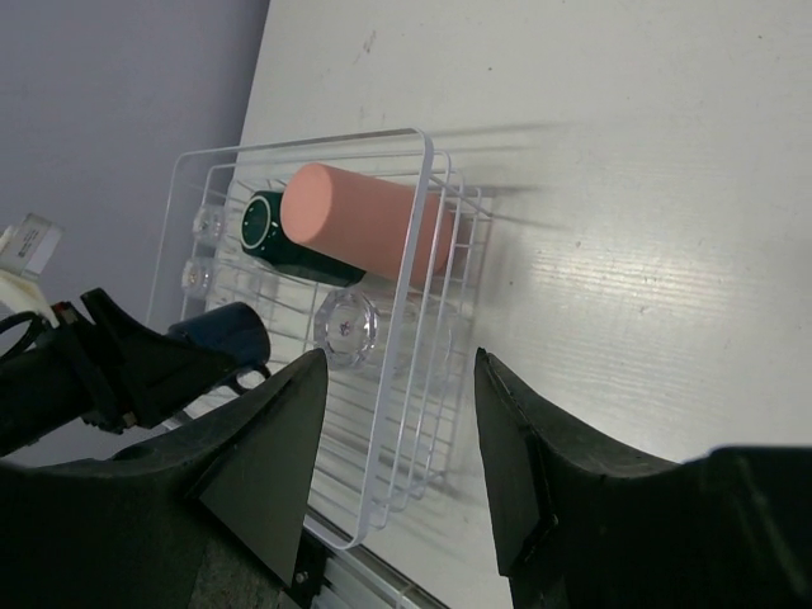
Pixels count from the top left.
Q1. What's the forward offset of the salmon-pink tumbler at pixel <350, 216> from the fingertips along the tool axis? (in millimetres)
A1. 197 millimetres

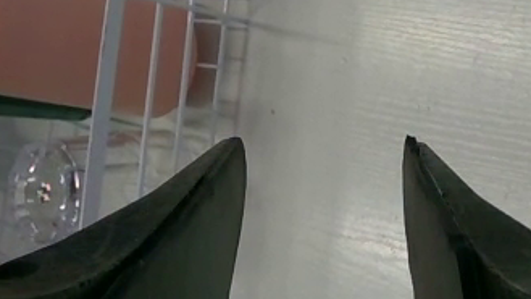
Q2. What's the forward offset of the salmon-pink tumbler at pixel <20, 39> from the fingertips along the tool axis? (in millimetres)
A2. 148 millimetres

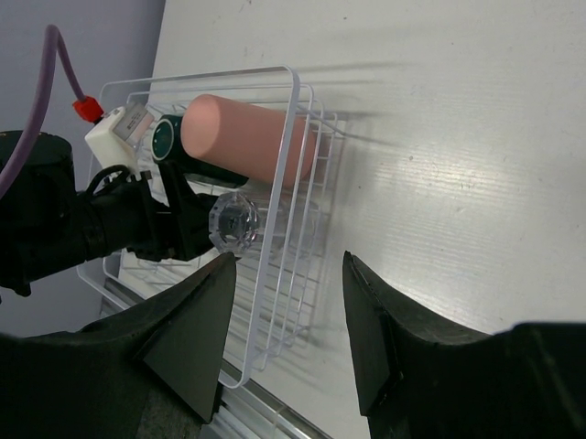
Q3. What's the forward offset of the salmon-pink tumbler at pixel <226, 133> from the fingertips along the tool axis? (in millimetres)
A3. 186 millimetres

